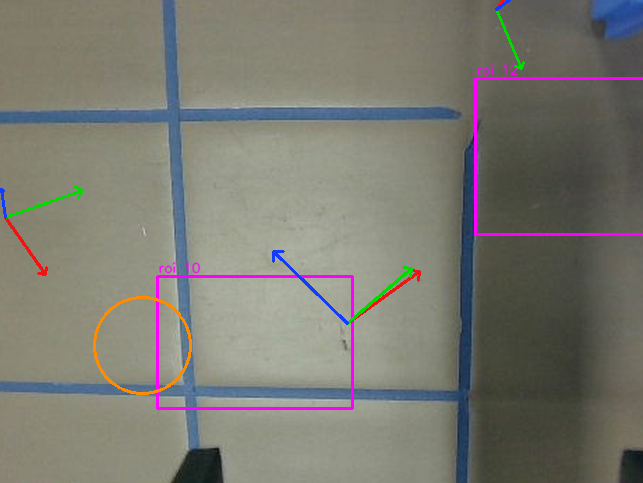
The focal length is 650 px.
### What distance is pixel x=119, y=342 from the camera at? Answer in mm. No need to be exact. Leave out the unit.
571

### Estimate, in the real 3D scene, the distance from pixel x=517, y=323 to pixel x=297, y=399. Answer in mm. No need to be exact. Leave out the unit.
199

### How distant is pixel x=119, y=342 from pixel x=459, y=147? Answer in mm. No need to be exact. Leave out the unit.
334

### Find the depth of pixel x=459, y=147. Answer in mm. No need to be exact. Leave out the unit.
501

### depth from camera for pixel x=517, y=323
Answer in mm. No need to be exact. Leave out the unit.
519

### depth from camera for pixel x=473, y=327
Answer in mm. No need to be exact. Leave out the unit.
525

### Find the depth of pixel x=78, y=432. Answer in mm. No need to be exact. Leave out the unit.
594

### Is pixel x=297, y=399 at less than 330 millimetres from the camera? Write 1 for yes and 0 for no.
0

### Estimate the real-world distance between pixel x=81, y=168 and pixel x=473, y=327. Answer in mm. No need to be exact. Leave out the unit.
349

